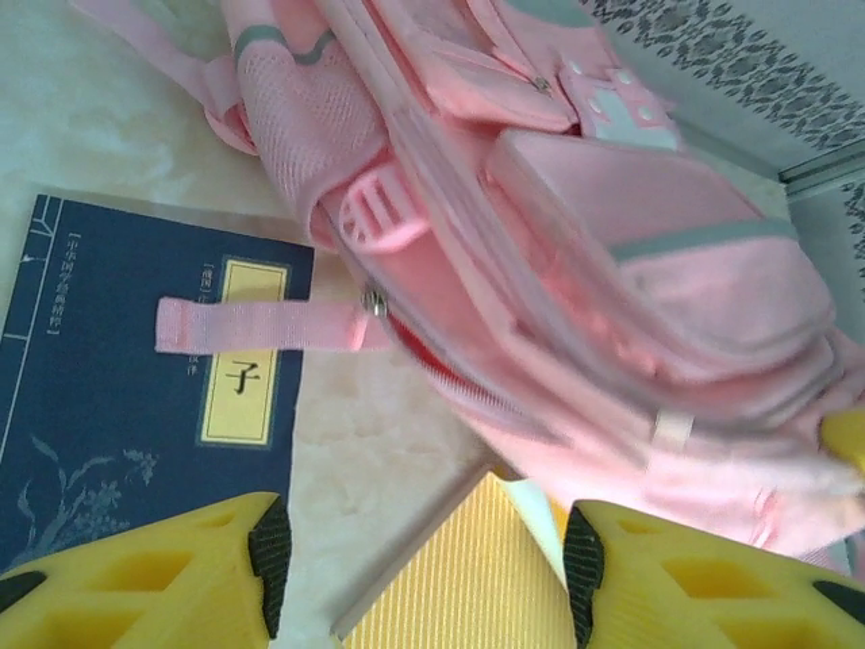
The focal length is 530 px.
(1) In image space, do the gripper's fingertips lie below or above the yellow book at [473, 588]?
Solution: The gripper's fingertips appear above the yellow book at [473, 588] in the image.
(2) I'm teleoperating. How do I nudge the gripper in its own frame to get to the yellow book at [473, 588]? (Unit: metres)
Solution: Move 0.029 metres right, 0.214 metres down and 0.153 metres forward.
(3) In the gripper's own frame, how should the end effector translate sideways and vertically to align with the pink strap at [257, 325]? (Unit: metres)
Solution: The alignment correction needed for the pink strap at [257, 325] in the gripper's frame is 0.087 metres left and 0.046 metres down.
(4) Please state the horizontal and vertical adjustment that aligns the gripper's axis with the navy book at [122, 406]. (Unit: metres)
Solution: Aligning the claw with the navy book at [122, 406] in the gripper frame takes 0.140 metres left and 0.066 metres down.
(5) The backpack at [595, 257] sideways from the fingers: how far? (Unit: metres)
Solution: Something like 0.065 metres right.
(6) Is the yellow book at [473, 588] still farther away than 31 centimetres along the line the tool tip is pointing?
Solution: nope
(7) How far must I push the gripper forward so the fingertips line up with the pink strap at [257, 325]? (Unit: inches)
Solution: The pink strap at [257, 325]: 6.9 inches.
